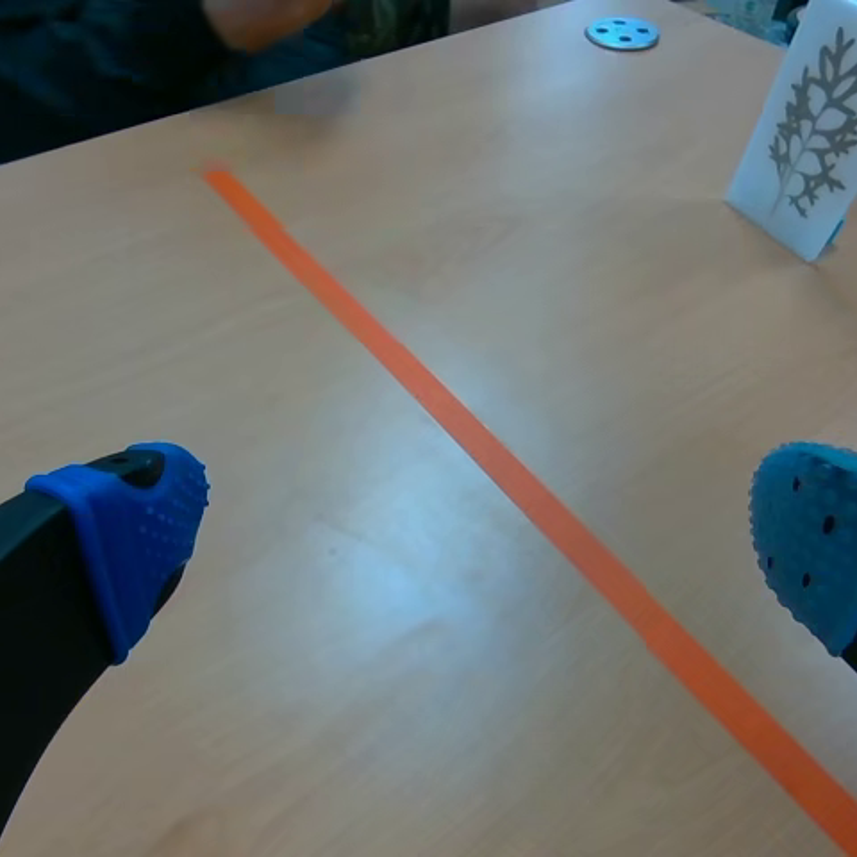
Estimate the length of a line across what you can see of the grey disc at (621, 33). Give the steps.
True span ~ 7.7 cm
Edge pixels: (586, 33), (657, 33)
Span in the image = 657 - 586 = 71 px
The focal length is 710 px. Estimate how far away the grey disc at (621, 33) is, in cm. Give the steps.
Distance from the camera = focal length * true span / span in the image = 710 * 7.7 / 71 = 77.0 cm
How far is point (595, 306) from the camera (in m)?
0.459
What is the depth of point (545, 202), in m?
0.533
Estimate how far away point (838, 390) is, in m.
0.420
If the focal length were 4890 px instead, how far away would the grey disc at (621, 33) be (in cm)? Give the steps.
Distance from the camera = focal length * true span / span in the image = 4890 * 7.7 / 71 = 530.3 cm
